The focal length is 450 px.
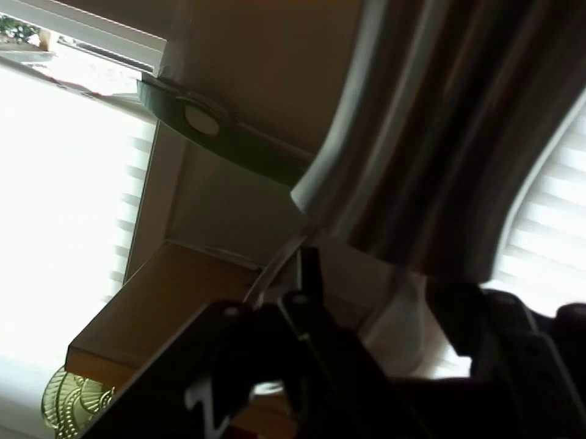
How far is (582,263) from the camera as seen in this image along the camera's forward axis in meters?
0.811

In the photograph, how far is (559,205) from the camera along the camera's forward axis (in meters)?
0.781

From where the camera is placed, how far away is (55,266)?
91.1cm

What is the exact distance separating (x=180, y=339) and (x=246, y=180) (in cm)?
66.7

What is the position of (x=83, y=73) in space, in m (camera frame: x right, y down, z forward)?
(-0.364, -0.254, 0.778)

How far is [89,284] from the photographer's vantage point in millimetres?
917

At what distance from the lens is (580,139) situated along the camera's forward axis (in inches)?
29.26

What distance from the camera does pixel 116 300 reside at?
603 mm

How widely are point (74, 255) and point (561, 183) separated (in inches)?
36.13

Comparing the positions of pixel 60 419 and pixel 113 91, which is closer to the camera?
pixel 60 419

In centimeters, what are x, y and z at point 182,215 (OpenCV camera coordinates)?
(-19.5, -0.7, 79.1)

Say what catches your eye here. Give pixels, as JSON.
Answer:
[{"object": "silver tumbler", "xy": [459, 131]}]

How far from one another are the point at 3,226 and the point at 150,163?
375mm

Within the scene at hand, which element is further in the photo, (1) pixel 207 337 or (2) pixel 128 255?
(2) pixel 128 255

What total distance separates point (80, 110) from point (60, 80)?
58 mm

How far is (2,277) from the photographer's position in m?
0.933

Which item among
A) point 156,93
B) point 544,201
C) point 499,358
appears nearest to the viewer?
point 499,358

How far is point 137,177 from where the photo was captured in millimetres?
832
